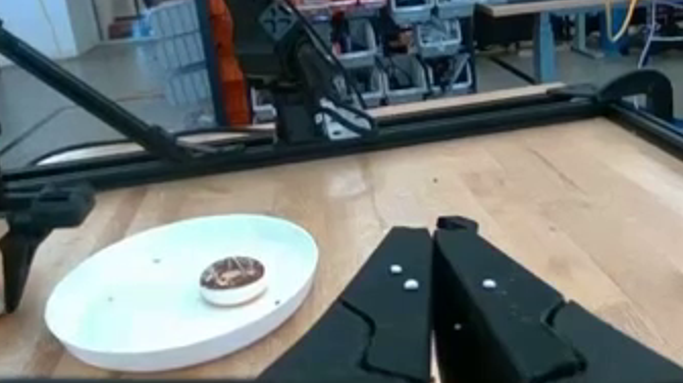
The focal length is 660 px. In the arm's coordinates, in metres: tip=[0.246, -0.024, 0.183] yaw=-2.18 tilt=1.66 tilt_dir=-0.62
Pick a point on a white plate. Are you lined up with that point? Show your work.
White plate: at (131, 318)
Going straight down, the gripper lands: below the picture
Gap right in the picture ≈ -0.197 m
Gap up in the picture ≈ 0.309 m
Picture right, in the arm's axes = (cos(yaw), sin(yaw)) = (cos(-2.18), sin(-2.18)) = (-0.572, -0.820)
Picture up, in the arm's axes = (-sin(yaw), cos(yaw)) = (0.820, -0.572)
Move = gap right × picture right + gap up × picture up = -0.197 × (-0.572, -0.820) + 0.309 × (0.820, -0.572) = (0.366, -0.015) m
Target = tip + move = (0.246, -0.024) + (0.366, -0.015) = (0.612, -0.039) m
Length of the move = √(0.366² + (-0.015)²) = 0.366 m
Lined up (within 0.02 m)? 0.366 ≥ 0.02, so no
